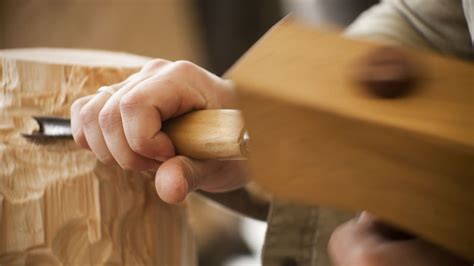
**Between the metal blade at (51, 128) and the spot at pixel (282, 50), what's the distance, in mm? Use a full sentence.**
In the real scene, the metal blade at (51, 128) and the spot at pixel (282, 50) are separated by 335 mm, point to point.

**please estimate depth for the chisel
In mm, please. Use a full sentence.**
The chisel sits 765 mm from the camera.

**Please compute the straight-line distance between the chisel at (181, 131) and the spot at pixel (444, 93). In mm, please. Use a full sentence.**
The distance from the chisel at (181, 131) to the spot at pixel (444, 93) is 270 mm.

